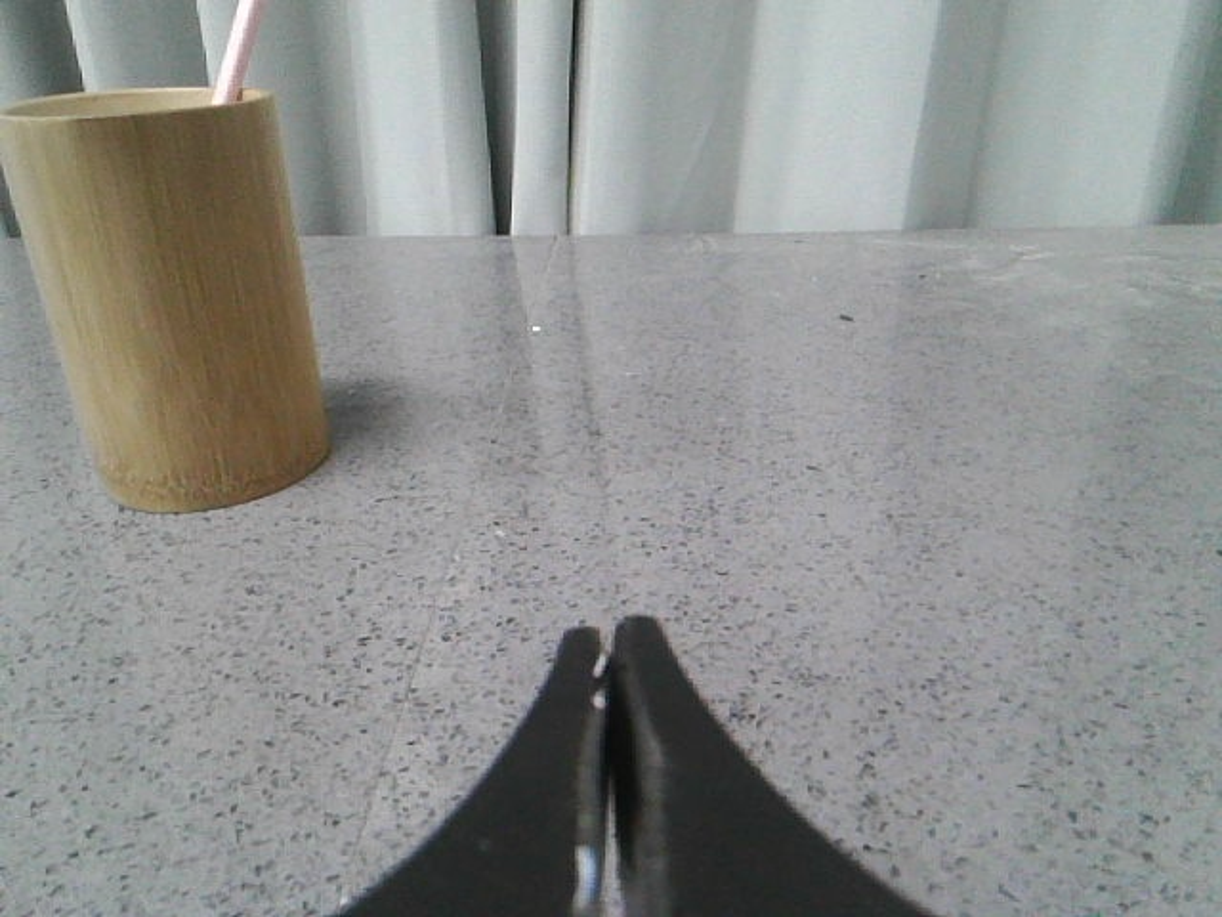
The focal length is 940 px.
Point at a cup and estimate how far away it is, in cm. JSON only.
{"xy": [149, 191], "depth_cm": 27.2}
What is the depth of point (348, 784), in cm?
21.0
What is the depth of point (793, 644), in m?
0.251
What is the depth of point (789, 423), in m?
0.378
